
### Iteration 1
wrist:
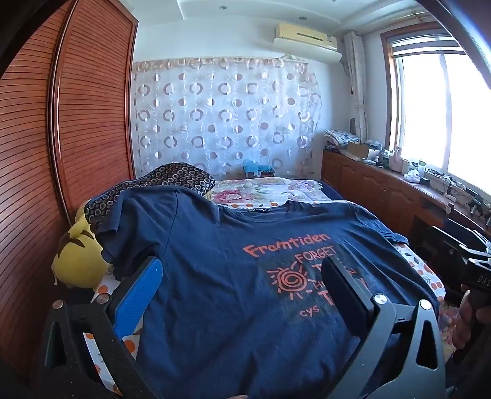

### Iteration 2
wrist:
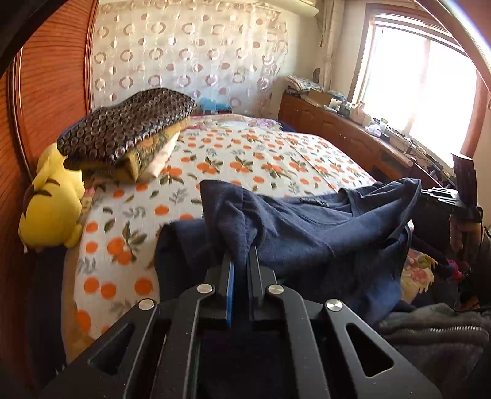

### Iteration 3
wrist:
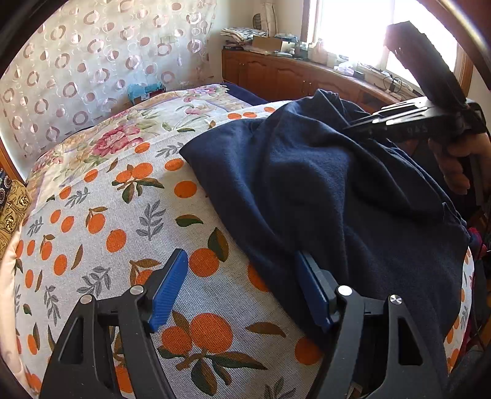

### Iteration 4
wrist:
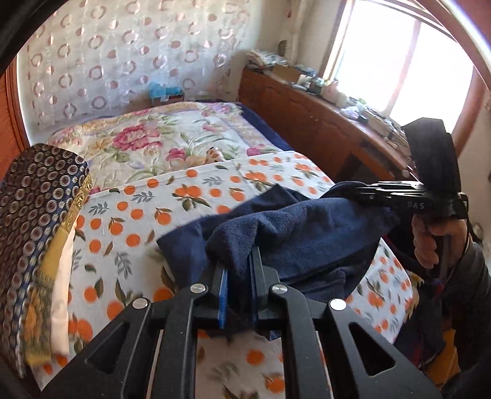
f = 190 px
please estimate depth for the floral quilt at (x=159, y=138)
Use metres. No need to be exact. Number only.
0.83
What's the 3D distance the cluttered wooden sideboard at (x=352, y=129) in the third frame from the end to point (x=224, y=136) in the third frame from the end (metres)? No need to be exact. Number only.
1.40
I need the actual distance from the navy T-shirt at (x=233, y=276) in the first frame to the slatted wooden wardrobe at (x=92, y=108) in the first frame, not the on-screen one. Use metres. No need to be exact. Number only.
1.00
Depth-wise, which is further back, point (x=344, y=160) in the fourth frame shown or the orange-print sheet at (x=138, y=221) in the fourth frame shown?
point (x=344, y=160) in the fourth frame shown
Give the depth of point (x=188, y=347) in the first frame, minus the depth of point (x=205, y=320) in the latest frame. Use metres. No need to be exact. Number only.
0.11
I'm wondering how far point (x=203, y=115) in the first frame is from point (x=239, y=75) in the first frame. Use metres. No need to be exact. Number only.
0.61
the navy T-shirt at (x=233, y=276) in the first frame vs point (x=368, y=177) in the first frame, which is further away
point (x=368, y=177) in the first frame
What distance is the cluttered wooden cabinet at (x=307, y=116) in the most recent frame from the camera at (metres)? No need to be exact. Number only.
1.34
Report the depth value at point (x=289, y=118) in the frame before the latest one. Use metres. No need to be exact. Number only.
0.17
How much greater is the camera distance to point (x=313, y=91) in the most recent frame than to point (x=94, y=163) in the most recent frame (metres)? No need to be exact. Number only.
0.77
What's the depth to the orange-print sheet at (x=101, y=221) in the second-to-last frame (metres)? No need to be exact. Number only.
0.13
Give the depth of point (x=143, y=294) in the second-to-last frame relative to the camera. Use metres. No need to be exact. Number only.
0.07
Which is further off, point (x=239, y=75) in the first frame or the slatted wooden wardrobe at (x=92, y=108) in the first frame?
point (x=239, y=75) in the first frame
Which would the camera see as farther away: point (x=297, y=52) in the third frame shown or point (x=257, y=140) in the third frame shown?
point (x=297, y=52) in the third frame shown
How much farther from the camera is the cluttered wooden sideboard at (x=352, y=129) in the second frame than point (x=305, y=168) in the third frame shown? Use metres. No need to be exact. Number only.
1.20
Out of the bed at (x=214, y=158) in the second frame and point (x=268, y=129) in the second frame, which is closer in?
bed at (x=214, y=158) in the second frame
